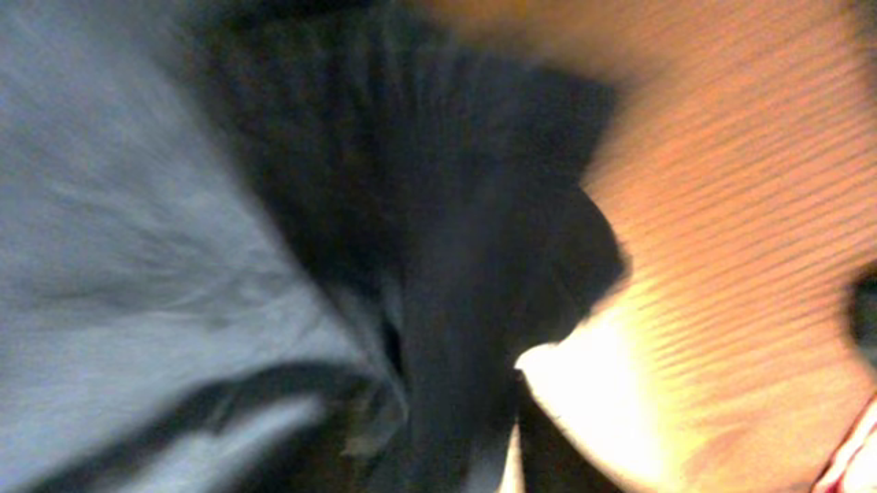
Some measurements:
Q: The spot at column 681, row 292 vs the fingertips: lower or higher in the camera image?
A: Higher
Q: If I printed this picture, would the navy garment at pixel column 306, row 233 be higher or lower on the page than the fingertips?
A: Higher
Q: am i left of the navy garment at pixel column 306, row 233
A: No
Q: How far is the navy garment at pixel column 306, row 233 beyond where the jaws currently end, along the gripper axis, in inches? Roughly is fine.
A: 2 in
